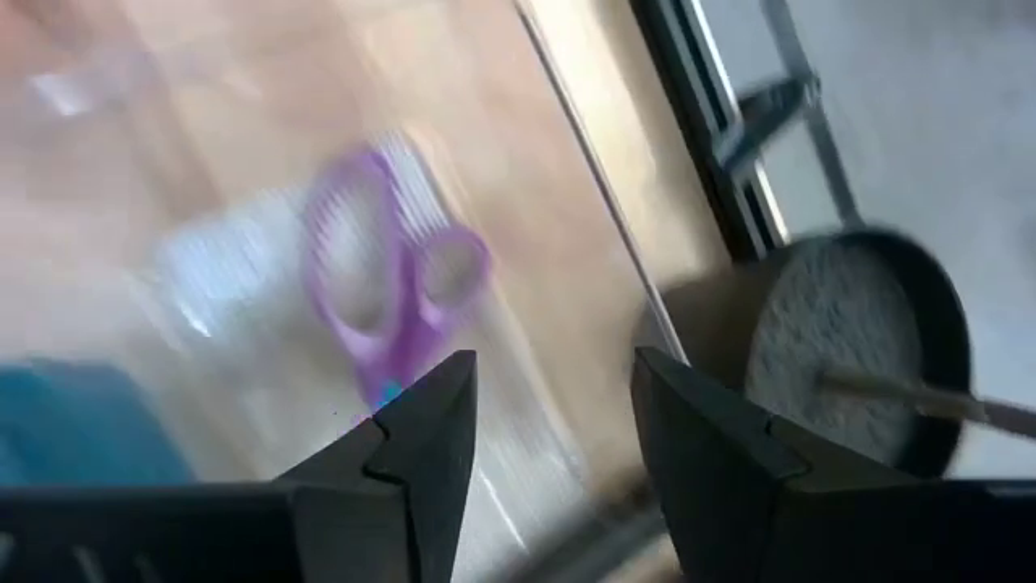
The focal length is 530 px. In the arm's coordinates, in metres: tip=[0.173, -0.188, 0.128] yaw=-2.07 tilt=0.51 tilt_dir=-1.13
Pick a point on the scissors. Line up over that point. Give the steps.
Scissors: pixel (390, 350)
Spot straight below the gripper: (444, 340)
Error right in the image ≈ -0.025 m
Error up in the image ≈ -0.003 m
Image right, in the arm's axes = (cos(yaw), sin(yaw)) = (cos(-2.07), sin(-2.07)) = (-0.479, -0.878)
Image up, in the arm's axes = (-sin(yaw), cos(yaw)) = (0.878, -0.479)
Move = error right × image right + error up × image up = -0.025 × (-0.479, -0.878) + (-0.003) × (0.878, -0.479) = (0.009, 0.023) m
New position = tip + move = (0.173, -0.188) + (0.009, 0.023) = (0.182, -0.165) m
Distance to move = √(0.009² + 0.023²) = 0.025 m
Already lined up (within 0.02 m)? 0.025 ≥ 0.02, so no
